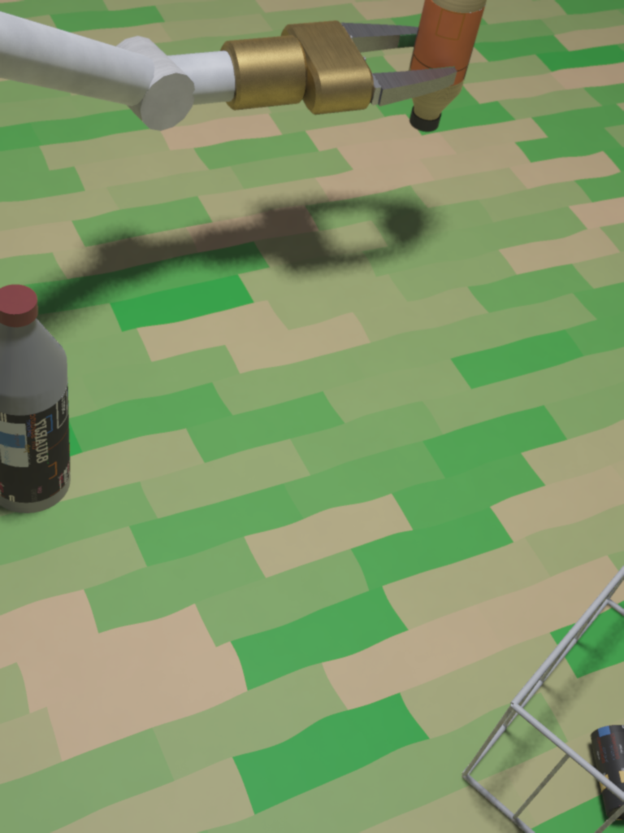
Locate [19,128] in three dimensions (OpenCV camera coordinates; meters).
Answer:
(-0.335, -0.329, 1.207)

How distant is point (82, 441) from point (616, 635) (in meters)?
0.492

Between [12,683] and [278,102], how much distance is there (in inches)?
21.13

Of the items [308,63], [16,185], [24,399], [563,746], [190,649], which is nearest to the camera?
[563,746]

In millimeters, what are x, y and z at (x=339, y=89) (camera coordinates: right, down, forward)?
(24, -284, 920)

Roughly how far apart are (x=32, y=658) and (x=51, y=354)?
231 mm

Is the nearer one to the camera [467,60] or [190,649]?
[190,649]

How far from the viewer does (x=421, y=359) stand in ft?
3.509

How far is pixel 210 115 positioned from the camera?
127.9 cm

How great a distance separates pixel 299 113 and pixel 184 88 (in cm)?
43.9

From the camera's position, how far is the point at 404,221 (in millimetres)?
1208

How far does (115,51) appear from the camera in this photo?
32.58 inches

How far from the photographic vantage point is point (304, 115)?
4.299 ft

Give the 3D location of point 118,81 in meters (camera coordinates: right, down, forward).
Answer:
(-0.152, -0.262, 0.828)

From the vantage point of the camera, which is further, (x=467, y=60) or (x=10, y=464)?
(x=467, y=60)

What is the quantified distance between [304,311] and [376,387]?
0.389 ft

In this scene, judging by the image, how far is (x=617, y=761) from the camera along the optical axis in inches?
31.03

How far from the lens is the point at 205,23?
1.411 meters

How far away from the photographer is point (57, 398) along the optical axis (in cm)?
79.5

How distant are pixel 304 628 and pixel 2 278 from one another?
474mm

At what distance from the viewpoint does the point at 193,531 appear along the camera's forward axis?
0.896 metres

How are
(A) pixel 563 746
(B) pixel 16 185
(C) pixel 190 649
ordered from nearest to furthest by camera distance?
1. (A) pixel 563 746
2. (C) pixel 190 649
3. (B) pixel 16 185

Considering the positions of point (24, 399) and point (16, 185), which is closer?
point (24, 399)
